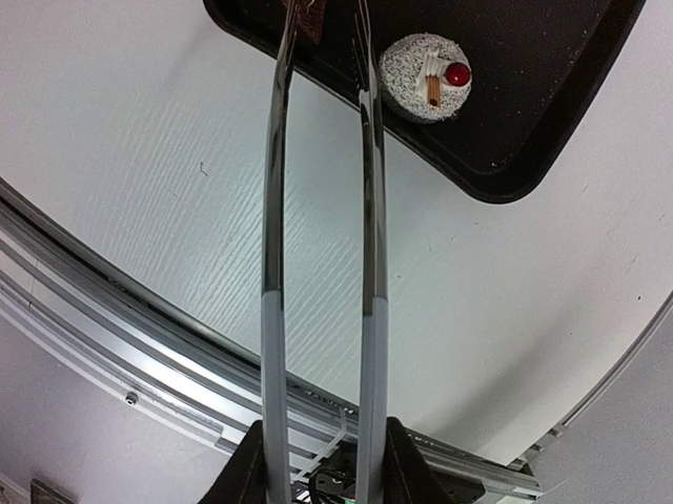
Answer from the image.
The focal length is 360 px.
Given the fingertips' 50 cm straight-line range, does the black tray seen at (541, 55) lie in range? (Y/N)
Answer:
Y.
In the camera image, which side of the round white cake is the hand on: right or left?
Answer:
Left.
Would the fingertips overshoot the round white cake if the gripper advanced 6.7 cm? (Y/N)
Answer:
N.
